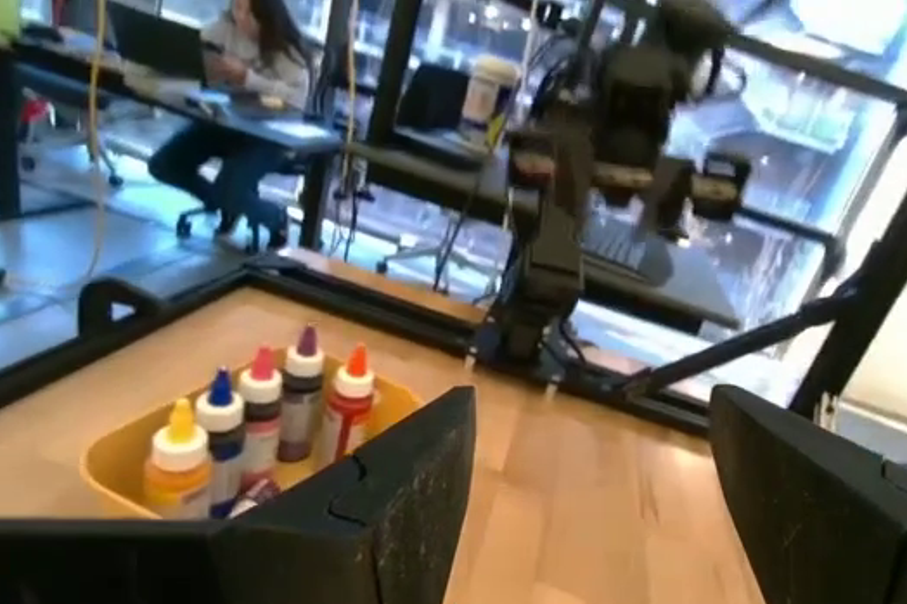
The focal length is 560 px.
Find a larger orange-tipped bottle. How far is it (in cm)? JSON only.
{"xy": [352, 391], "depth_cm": 42.8}
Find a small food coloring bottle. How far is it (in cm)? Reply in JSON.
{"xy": [305, 355], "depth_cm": 43.4}
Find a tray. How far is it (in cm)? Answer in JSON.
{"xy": [113, 459], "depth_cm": 33.5}
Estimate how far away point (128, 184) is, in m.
3.195
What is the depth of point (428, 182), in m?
1.015
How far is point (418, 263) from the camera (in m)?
3.172
